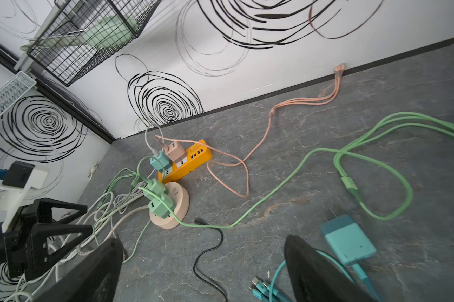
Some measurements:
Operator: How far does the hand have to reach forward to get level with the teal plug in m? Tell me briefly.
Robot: About 0.081m.
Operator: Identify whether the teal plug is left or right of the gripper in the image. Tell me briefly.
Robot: For the teal plug, it's right.
